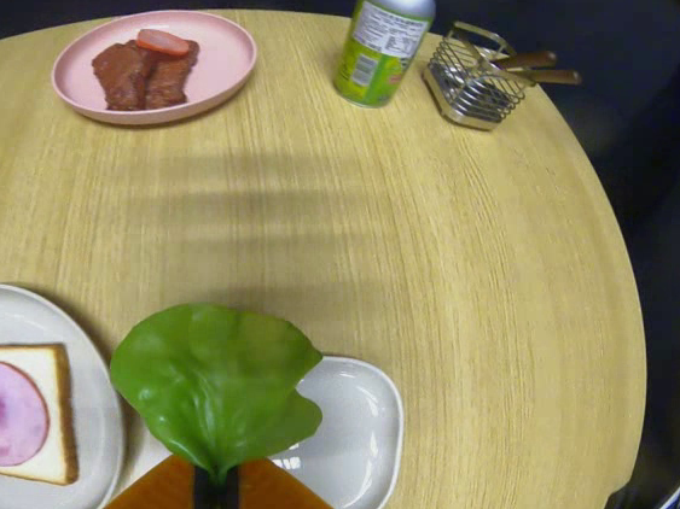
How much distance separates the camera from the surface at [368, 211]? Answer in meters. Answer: The depth is 0.325 m.
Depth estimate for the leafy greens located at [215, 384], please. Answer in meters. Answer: The depth is 0.121 m.
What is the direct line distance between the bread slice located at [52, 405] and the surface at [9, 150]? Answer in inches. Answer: About 11.0 in apart.
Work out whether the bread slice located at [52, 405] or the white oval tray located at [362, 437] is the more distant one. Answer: The more distant is the white oval tray.
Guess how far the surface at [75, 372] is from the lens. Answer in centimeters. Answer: I'd say 19.9 cm.
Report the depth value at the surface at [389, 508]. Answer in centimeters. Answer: That's 22.9 cm.
